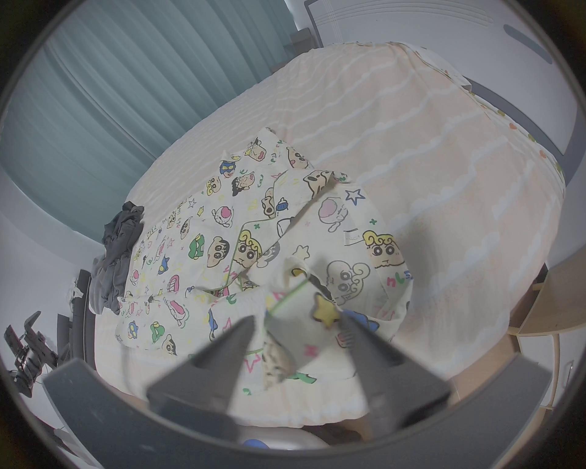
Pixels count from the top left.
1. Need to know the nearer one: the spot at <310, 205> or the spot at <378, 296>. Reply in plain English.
Looks like the spot at <378, 296>.
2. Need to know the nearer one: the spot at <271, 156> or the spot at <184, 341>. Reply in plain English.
Looks like the spot at <184, 341>.
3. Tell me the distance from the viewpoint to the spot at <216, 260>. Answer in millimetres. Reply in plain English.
Around 222 millimeters.
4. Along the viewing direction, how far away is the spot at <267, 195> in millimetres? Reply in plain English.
Approximately 228 millimeters.
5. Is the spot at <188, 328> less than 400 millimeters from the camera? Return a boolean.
True
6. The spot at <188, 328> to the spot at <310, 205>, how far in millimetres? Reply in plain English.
Just about 244 millimeters.
